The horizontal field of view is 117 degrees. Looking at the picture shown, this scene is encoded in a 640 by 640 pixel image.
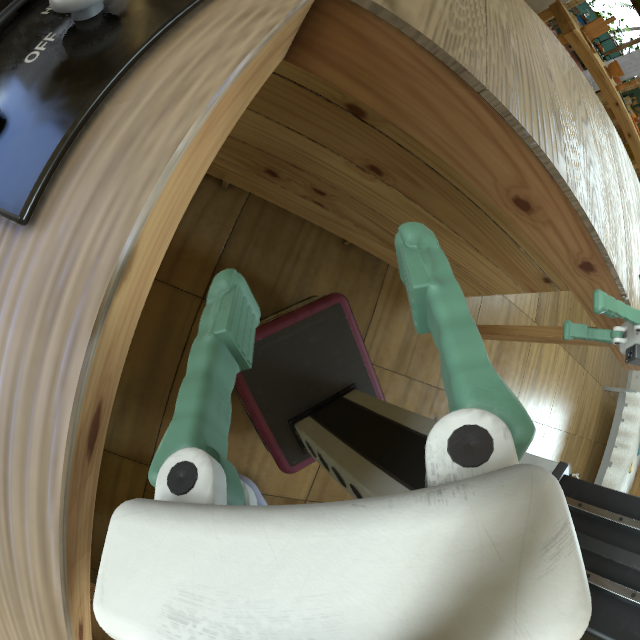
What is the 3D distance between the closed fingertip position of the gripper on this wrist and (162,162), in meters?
0.085

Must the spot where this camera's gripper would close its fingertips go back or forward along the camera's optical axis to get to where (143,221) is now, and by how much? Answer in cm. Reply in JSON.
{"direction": "back", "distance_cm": 2.3}

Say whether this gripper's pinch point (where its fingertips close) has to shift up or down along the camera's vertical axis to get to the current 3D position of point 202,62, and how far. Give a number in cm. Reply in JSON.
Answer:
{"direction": "up", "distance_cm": 10.8}

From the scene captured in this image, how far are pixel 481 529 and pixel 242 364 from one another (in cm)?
10.0

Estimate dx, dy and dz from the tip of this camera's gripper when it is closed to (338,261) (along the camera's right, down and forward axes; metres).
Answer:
(0.067, -0.195, 1.000)

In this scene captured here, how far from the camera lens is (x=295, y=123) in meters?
0.548

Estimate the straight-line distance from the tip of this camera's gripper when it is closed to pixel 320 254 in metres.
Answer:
0.995

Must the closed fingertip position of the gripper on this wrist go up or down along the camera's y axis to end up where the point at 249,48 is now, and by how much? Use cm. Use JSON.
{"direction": "up", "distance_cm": 12.5}

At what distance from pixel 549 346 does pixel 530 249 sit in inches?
62.97

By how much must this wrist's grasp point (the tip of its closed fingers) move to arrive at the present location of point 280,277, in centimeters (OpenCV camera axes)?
(-13.5, -12.5, 91.5)

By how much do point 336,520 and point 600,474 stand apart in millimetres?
3940

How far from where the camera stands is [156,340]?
35.10 inches

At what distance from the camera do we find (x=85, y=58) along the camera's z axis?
0.263 feet

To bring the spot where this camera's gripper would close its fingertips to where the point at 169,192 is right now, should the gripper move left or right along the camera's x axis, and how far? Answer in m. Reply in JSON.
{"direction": "left", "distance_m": 0.080}

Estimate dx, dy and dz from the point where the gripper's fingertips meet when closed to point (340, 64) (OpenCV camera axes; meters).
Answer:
(0.019, -0.232, 0.102)

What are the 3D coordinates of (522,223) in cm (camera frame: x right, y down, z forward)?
(28.9, -13.8, 36.8)

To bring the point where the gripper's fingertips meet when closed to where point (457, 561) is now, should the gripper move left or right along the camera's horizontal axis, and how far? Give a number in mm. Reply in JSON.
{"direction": "right", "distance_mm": 17}

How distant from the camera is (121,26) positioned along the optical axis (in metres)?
0.085

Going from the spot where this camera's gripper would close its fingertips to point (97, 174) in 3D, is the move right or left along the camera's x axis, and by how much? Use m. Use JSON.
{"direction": "left", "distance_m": 0.093}

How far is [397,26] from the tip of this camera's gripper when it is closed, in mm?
233
